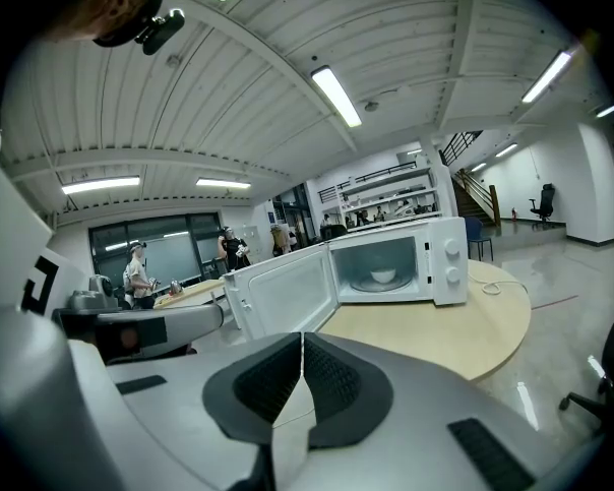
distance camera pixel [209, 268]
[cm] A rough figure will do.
~398 cm.
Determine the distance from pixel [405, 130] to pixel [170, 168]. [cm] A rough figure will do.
~465 cm.
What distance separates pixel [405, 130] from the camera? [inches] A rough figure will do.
~103 in.
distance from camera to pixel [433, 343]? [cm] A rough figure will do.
~25 cm.
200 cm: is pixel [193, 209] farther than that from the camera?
Yes.
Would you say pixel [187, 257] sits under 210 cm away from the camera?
No.
